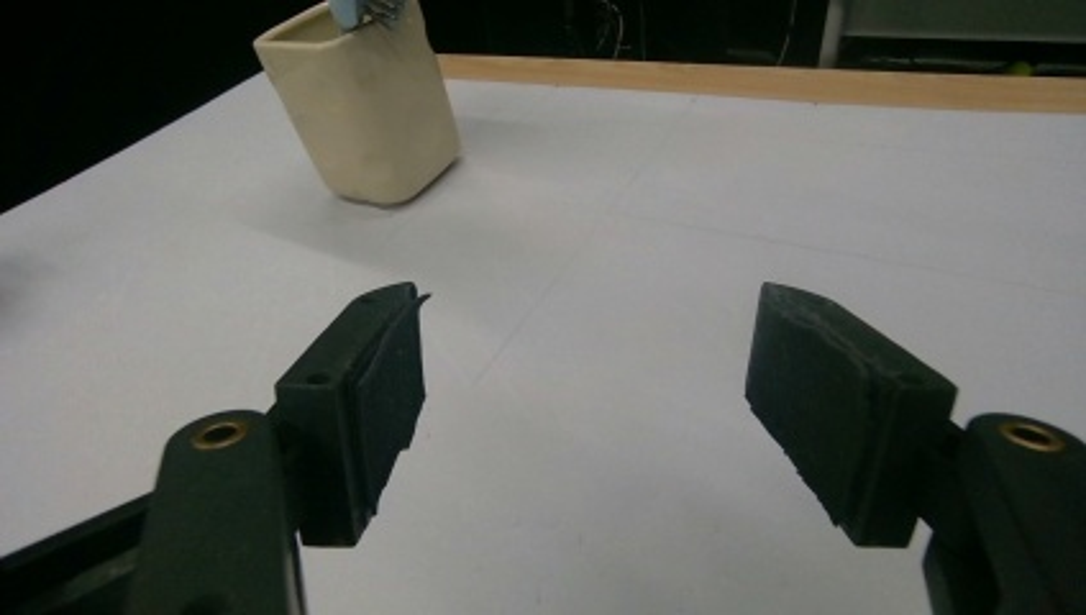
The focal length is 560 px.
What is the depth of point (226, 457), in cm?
6.3
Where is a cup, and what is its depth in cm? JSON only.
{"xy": [359, 116], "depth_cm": 31.6}
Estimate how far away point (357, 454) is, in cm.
7.4
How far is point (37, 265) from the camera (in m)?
0.400
